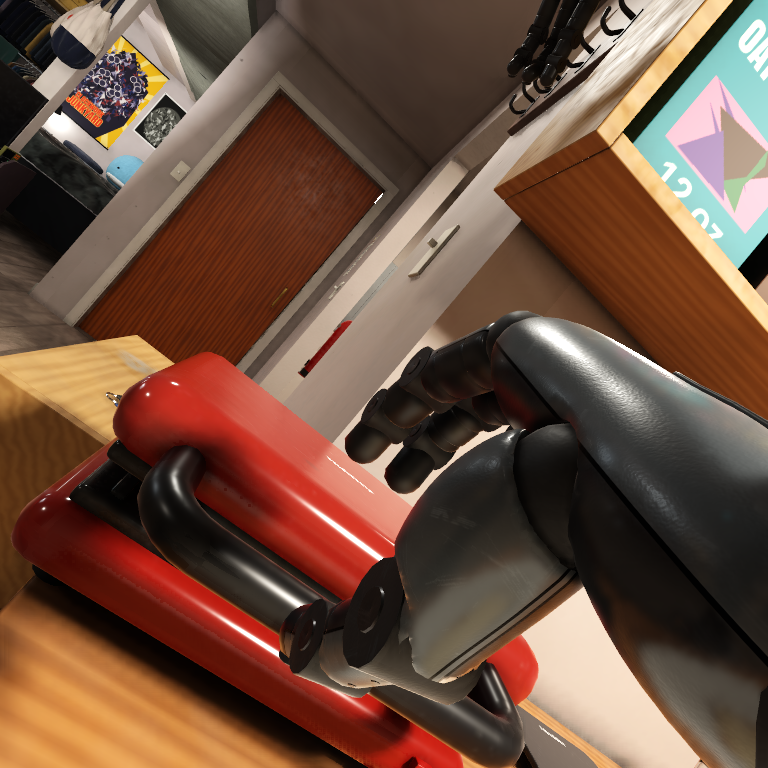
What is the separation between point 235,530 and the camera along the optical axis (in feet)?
0.885

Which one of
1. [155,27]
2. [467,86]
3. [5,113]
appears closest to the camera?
[467,86]

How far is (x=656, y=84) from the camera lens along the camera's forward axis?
40.2 centimetres

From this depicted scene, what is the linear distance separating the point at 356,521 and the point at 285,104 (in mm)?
3682

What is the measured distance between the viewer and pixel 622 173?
416mm

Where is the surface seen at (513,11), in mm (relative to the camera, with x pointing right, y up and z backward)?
(491, 1411, -1930)

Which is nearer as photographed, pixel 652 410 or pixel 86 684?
pixel 652 410

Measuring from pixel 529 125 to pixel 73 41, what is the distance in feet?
12.726

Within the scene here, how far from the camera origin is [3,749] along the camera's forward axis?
0.600 feet

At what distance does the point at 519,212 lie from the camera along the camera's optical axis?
0.590 meters

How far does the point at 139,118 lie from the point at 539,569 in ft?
23.324

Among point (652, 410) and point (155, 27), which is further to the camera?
point (155, 27)

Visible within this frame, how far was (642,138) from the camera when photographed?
0.441m

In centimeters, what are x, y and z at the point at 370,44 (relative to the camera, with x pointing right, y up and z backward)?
(-7.4, 186.4, -279.8)

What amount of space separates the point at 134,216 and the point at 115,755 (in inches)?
140.26

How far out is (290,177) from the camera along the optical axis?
134.94 inches

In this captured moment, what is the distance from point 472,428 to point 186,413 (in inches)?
5.61

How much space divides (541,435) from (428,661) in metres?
0.047

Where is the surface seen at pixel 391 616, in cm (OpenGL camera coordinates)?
(0.1, -4.5, -9.8)

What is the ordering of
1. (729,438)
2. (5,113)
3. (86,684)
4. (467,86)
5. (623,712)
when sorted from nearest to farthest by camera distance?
(729,438) < (86,684) < (623,712) < (467,86) < (5,113)

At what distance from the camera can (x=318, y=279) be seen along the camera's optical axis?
348.5 centimetres

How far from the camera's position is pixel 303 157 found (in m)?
3.426

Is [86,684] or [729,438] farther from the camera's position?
[86,684]
